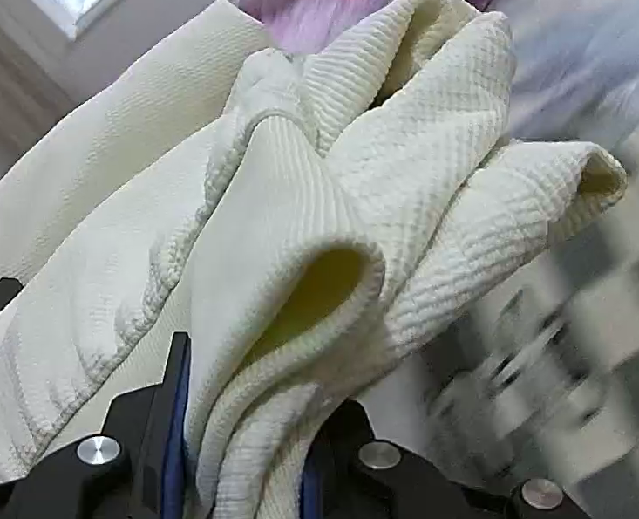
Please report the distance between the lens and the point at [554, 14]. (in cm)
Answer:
62.9 centimeters.
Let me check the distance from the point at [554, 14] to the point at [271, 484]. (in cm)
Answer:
73.3 centimeters.
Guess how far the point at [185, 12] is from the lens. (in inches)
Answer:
114.4 inches.
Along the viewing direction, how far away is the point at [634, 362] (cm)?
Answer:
25.0 centimeters.
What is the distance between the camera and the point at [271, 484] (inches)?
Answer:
3.5 inches.
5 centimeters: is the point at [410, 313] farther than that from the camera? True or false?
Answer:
True.
